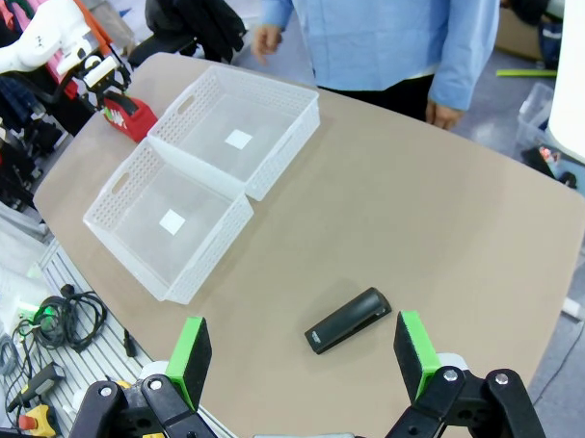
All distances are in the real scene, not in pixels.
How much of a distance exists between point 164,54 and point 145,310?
0.785 metres

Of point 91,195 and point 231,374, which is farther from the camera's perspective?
point 91,195

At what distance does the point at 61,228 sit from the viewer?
0.730 meters

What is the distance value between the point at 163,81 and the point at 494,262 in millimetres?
897

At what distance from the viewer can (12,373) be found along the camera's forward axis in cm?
73.7

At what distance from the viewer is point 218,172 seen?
55.5 cm

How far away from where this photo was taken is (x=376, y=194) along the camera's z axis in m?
0.547

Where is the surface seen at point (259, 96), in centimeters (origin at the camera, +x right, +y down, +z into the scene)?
(-6.8, -25.2, 69.1)

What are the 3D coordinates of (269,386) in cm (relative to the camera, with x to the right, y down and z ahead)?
(-3.3, 23.7, 45.7)

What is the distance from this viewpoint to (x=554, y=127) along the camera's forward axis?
0.514 meters

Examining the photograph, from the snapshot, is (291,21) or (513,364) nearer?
(513,364)

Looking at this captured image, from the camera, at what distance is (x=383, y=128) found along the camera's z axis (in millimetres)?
602

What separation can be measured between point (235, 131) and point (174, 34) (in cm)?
185.9

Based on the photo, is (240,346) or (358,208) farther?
(358,208)

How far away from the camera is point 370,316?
1.388ft

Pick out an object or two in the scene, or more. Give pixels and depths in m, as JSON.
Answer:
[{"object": "pouch", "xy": [127, 115], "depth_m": 0.712}, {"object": "stapler", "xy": [348, 319], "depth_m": 0.422}]

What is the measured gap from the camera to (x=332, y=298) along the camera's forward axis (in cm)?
49.2

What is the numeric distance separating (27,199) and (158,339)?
227.7 cm
